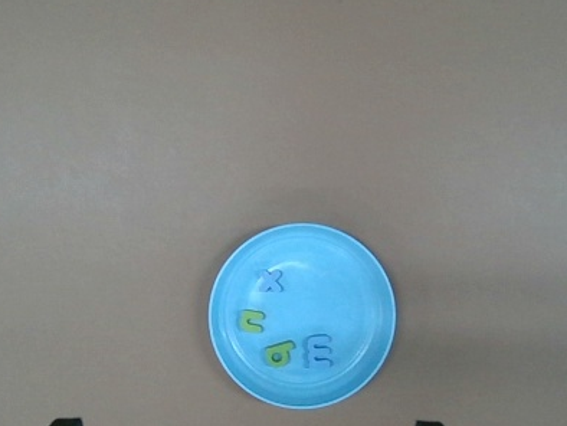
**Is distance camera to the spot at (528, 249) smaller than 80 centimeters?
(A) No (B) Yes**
B

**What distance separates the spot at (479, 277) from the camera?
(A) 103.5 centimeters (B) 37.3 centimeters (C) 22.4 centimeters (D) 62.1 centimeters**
D

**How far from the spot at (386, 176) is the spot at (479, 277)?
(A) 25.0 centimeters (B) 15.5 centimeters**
B

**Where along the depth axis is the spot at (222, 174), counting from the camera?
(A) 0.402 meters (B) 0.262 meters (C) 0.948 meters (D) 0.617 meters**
D

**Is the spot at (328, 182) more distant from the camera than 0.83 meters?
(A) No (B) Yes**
A

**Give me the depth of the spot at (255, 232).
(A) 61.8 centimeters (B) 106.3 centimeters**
A

